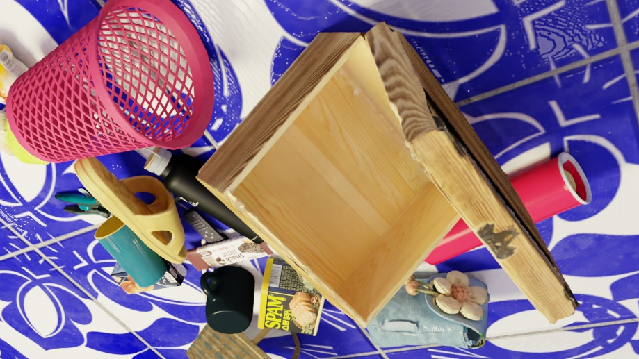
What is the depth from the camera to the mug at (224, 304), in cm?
111.8
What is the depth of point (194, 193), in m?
0.921
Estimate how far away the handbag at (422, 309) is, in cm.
100.3
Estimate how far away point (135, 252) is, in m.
1.038
